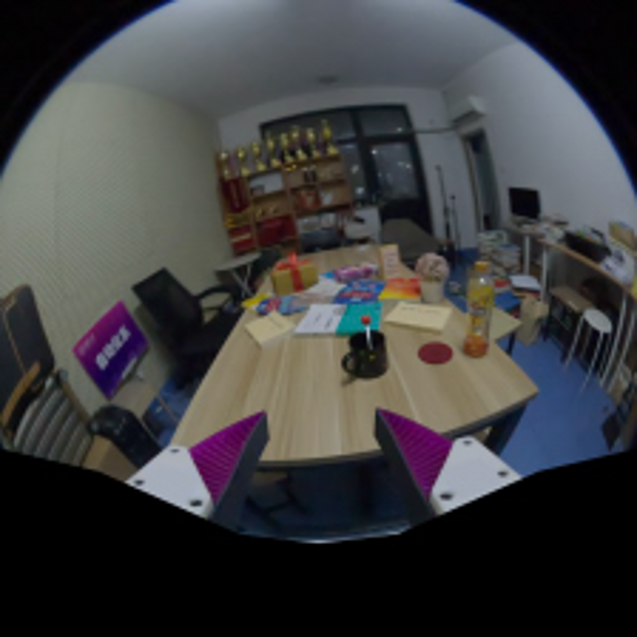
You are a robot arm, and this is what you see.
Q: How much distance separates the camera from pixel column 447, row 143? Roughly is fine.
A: Approx. 114 inches
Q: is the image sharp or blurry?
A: A bit blurry, low resolution
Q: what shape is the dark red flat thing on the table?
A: It's a flat round disc.
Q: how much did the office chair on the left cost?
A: Can't tell from a photo
